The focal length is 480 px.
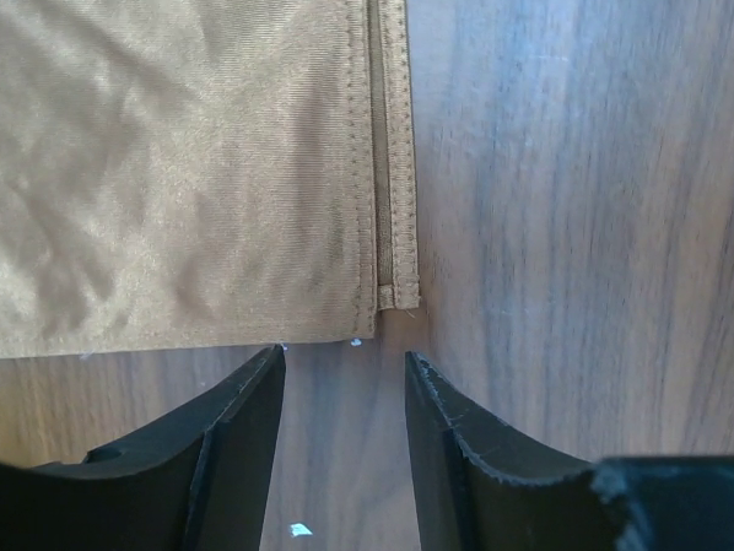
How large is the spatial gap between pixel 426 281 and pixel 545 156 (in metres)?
0.05

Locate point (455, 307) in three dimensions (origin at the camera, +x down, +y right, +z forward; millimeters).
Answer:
(11, 30, 160)

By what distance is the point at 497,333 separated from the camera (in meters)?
0.16

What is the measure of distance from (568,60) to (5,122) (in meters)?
0.18

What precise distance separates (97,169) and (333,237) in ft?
0.27

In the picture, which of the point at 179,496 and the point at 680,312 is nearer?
the point at 179,496

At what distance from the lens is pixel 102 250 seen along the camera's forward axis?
0.17 metres

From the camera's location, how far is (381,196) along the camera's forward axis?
15.3 centimetres

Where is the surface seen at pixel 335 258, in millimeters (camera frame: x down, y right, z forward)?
(-6, -10, 159)

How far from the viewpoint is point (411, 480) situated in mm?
180

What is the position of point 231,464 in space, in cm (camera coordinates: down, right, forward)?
(3.5, -2.5, 8.7)

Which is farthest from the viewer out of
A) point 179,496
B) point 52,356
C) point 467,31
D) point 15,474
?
point 52,356

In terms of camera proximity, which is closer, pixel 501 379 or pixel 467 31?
pixel 467 31

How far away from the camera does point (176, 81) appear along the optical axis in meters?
0.15

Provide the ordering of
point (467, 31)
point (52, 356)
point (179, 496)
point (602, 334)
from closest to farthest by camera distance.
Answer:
point (179, 496) < point (467, 31) < point (602, 334) < point (52, 356)

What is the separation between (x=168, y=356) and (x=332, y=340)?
62 millimetres

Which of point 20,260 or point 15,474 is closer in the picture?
point 15,474

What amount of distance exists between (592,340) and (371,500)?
10.2cm

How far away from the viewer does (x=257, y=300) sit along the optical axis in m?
0.17

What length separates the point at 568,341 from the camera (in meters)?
0.16

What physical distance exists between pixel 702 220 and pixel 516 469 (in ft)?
0.40

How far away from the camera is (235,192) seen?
15.6 cm

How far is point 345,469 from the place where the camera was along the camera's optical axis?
0.595ft
